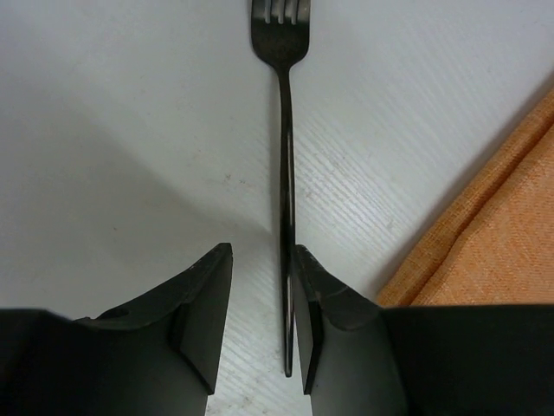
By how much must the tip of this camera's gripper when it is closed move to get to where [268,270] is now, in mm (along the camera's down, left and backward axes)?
(13, -1, -20)

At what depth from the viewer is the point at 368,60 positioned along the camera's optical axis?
0.533 feet

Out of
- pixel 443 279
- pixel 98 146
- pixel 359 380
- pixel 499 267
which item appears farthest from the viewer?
pixel 499 267

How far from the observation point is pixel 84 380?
42mm

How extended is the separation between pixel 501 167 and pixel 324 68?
107mm

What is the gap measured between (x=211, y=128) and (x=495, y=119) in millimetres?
154

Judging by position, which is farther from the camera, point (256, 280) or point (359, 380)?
point (256, 280)

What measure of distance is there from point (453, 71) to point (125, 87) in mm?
159

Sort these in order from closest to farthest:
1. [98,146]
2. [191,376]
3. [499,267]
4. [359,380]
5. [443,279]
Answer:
1. [359,380]
2. [191,376]
3. [98,146]
4. [443,279]
5. [499,267]

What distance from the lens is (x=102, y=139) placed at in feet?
0.47

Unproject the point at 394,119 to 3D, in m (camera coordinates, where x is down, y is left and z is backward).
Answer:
(-0.047, -0.058, -0.171)

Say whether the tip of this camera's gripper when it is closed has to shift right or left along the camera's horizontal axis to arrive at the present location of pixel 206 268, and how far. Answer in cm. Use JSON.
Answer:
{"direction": "left", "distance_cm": 1.8}

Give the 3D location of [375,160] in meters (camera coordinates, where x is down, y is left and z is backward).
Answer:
(-0.027, -0.049, -0.173)

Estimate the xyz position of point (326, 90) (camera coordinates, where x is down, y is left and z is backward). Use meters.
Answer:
(-0.058, -0.023, -0.161)

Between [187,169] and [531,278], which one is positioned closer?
[187,169]

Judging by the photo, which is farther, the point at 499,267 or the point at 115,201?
the point at 499,267

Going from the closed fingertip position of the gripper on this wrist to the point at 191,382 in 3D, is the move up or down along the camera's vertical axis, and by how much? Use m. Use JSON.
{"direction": "down", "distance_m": 0.026}

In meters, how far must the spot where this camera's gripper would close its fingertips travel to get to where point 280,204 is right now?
0.03

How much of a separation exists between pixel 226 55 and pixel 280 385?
0.551ft

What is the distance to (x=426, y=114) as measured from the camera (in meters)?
0.17

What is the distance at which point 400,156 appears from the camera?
0.17 meters

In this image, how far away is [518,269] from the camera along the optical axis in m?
0.19

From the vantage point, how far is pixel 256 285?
0.17 m

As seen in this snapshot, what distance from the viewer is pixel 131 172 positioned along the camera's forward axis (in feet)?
0.48

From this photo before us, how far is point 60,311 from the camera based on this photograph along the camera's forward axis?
5.90 inches

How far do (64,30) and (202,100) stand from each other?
0.06 metres

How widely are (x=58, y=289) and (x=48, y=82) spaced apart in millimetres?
87
